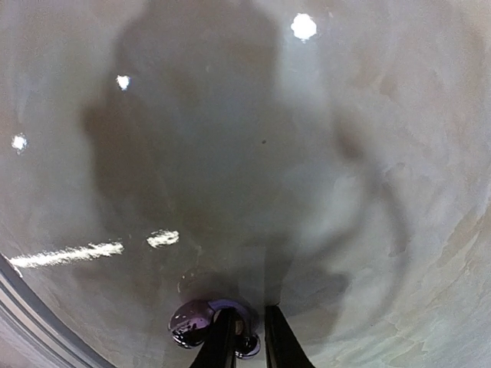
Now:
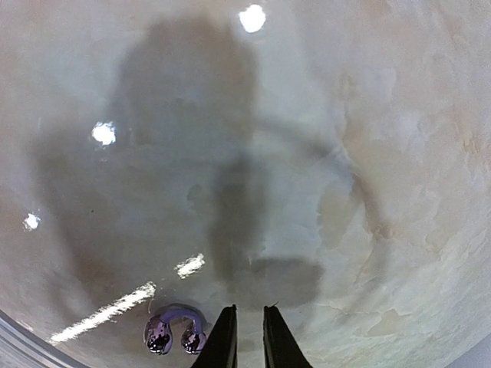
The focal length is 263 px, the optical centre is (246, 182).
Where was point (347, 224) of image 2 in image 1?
[460, 248]
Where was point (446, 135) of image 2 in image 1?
out of view
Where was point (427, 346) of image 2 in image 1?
out of view
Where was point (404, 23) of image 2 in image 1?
out of view
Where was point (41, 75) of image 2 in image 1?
out of view
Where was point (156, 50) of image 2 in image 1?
[437, 17]
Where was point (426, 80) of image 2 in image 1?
out of view
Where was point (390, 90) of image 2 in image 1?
out of view
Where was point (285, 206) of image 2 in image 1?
[441, 215]
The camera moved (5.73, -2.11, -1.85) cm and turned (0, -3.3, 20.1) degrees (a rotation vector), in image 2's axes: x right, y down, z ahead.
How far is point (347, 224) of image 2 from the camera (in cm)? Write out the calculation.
Match in image 1: (460, 248)
Lens distortion: too large to triangulate
Estimated depth ≈ 9.3 cm
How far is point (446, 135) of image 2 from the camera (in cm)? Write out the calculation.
Match in image 1: out of view, so can't triangulate
Estimated depth ≈ 8.0 cm
